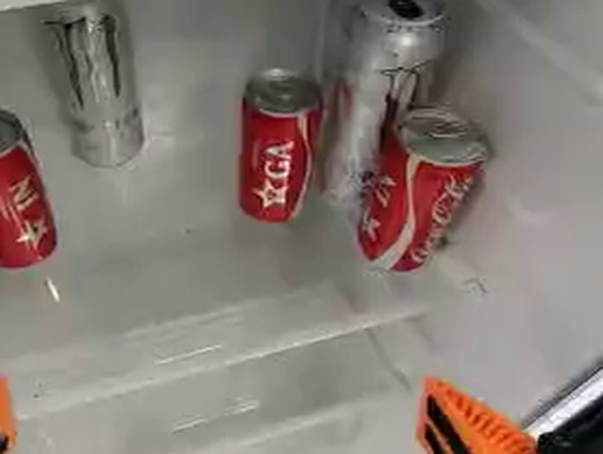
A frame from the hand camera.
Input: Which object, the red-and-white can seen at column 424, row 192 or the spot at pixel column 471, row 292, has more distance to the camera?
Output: spot at pixel column 471, row 292
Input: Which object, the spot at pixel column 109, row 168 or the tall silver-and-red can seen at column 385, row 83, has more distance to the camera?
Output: spot at pixel column 109, row 168
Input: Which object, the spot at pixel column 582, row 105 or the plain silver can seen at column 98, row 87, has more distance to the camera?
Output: plain silver can seen at column 98, row 87
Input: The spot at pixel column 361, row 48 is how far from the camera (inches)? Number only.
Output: 13.6
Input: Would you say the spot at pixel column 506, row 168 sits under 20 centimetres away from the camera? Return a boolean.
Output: false
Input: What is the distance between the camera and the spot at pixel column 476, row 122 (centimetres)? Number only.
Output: 36.9
